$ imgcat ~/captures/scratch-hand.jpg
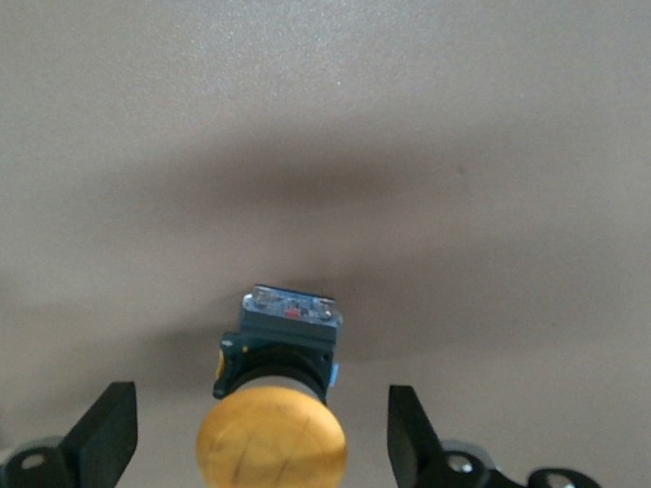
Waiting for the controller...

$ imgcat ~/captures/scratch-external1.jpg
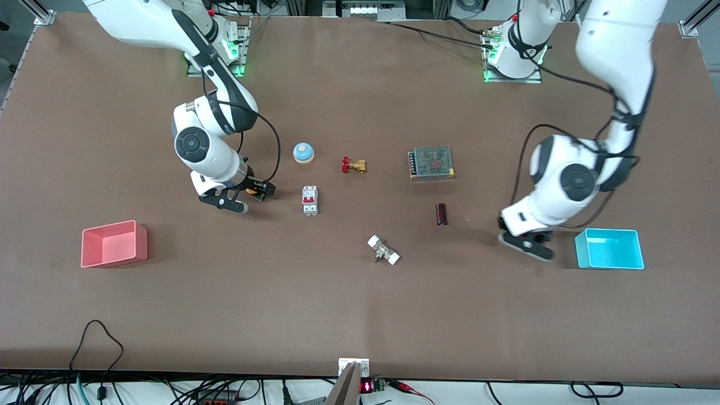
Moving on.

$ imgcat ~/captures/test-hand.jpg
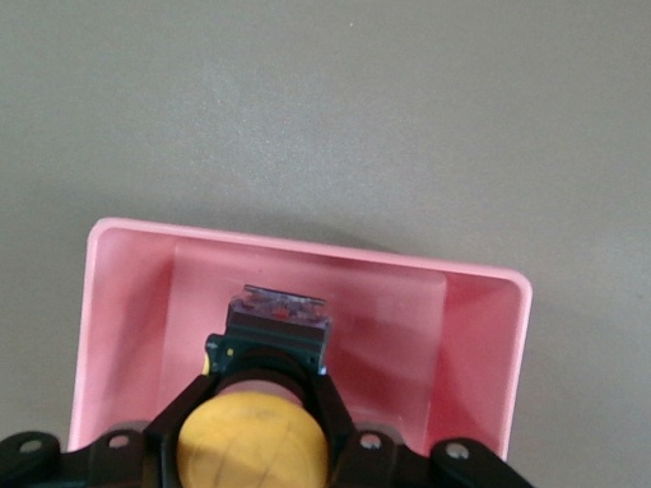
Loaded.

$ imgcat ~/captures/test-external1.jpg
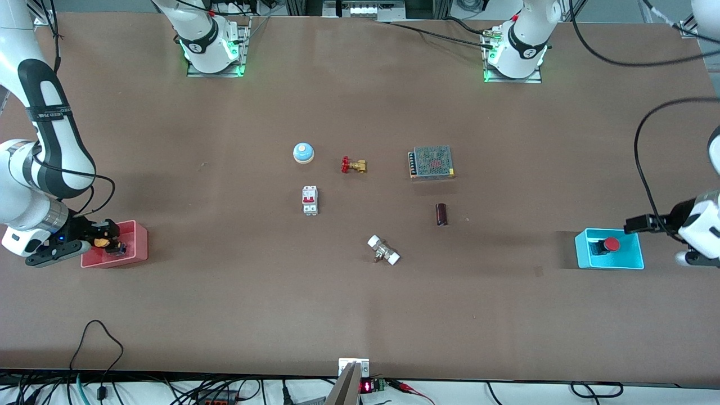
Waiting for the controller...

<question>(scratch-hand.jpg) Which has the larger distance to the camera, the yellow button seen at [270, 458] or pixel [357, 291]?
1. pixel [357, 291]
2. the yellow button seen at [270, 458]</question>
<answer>1</answer>
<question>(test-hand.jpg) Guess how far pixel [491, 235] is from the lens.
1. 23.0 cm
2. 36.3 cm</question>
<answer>1</answer>
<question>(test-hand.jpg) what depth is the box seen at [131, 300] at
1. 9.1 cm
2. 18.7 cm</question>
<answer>2</answer>
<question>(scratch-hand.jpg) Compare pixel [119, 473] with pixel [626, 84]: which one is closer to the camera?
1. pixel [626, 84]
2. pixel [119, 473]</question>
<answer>2</answer>
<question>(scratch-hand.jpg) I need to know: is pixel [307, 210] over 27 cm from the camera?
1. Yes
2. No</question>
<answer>2</answer>
